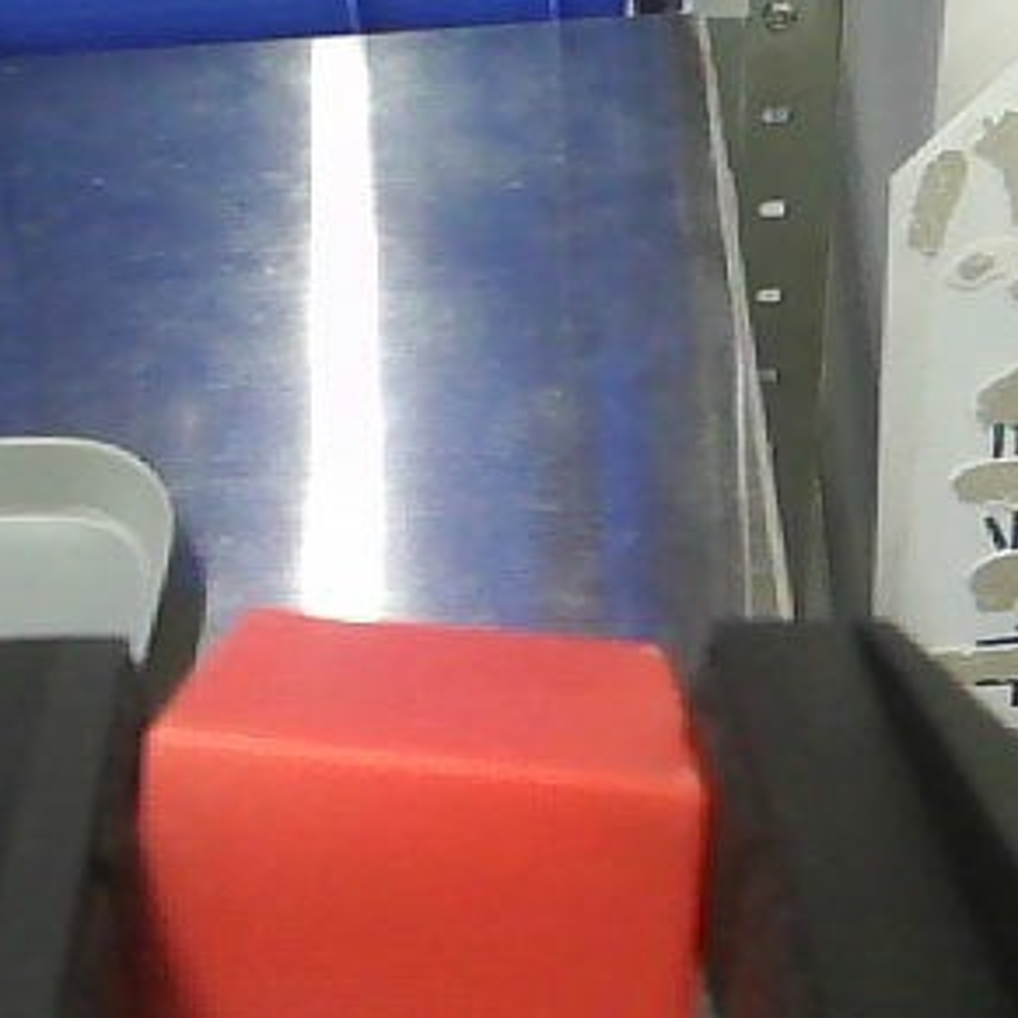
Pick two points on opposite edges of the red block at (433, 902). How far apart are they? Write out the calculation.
Physical span ≈ 3.2 cm
Opposite edges: (145, 891), (694, 913)
Span in the image = sqrt((694 - 145)^2 + (913 - 891)^2) = 549 px
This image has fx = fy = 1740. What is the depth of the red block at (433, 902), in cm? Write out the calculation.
Distance = focal length * physical span / span in the image = 1740 * 3.2 / 549 = 10.1 cm
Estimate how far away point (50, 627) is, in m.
0.374
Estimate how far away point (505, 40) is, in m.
0.534
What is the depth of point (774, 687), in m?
0.108
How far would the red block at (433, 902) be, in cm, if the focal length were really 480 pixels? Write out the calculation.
Distance = focal length * physical span / span in the image = 480 * 3.2 / 549 = 2.8 cm
